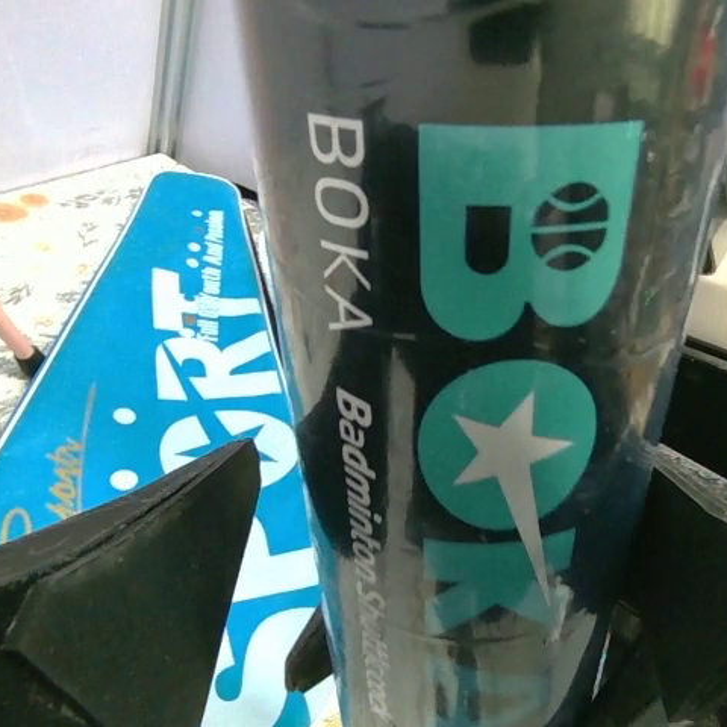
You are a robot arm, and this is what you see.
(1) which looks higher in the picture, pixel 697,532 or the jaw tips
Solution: the jaw tips
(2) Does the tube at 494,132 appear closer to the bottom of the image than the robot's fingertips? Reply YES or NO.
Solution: NO
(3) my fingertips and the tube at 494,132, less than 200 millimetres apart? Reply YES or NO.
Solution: YES
